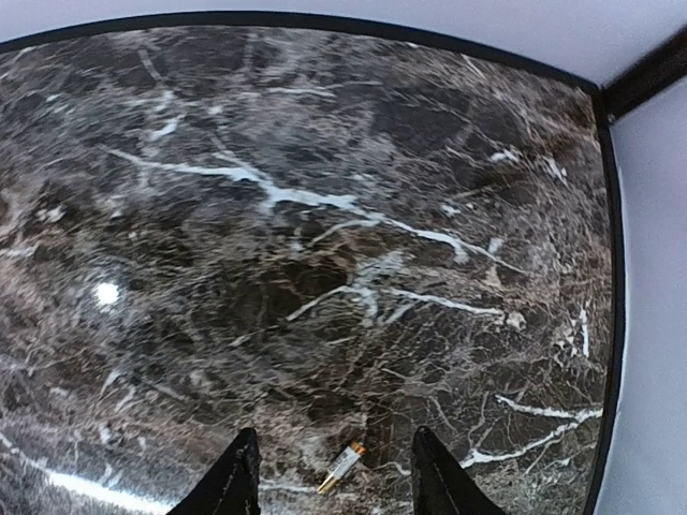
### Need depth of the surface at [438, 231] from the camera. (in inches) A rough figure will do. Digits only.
10

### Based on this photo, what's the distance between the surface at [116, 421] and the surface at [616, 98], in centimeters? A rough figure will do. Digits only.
55

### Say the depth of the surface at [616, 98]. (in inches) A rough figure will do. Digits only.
11

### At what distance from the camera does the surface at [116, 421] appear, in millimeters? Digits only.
206

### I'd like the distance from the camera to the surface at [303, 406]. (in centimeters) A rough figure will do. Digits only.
22

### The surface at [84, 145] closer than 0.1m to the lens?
Nope.

